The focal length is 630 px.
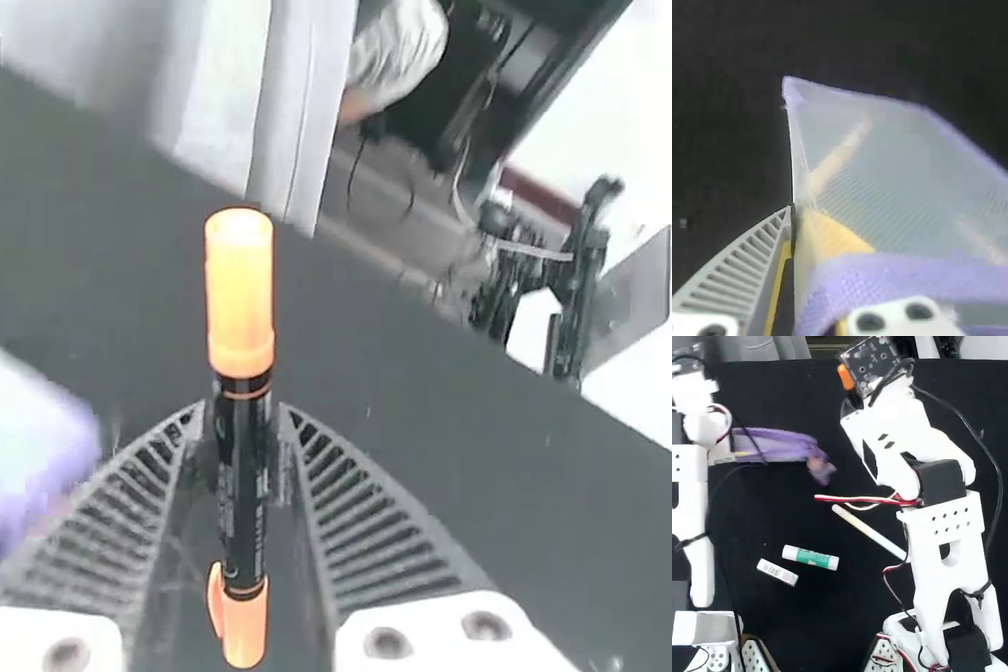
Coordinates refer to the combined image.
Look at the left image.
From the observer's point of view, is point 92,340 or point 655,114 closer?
point 92,340

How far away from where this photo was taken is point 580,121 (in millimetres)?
1644

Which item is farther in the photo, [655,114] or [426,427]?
[655,114]

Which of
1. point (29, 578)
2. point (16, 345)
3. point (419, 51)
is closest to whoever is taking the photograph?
point (29, 578)

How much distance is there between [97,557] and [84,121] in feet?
1.372

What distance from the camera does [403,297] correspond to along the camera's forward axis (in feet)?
1.520

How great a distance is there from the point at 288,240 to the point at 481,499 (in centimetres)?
21.9

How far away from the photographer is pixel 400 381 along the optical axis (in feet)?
1.407

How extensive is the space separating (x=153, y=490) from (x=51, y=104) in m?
0.415

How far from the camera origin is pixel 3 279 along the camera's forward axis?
1.193 feet

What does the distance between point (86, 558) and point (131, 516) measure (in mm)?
10

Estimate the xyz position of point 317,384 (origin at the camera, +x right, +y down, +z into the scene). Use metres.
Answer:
(-0.011, 0.031, 0.406)

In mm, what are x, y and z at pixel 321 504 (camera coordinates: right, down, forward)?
(-2, 28, 104)

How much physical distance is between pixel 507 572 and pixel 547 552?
3.4 cm

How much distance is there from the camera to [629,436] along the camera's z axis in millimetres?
471

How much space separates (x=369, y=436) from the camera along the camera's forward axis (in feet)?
1.312

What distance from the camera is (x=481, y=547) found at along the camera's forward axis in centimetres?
38.4

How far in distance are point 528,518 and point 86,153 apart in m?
0.379

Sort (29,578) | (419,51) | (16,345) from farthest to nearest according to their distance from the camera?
(419,51)
(16,345)
(29,578)

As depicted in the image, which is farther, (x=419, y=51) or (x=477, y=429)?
(x=419, y=51)

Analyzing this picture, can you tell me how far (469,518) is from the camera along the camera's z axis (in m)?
0.393

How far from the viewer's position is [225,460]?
5.23 inches

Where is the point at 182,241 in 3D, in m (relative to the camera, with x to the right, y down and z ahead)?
(-0.103, -0.064, 0.420)
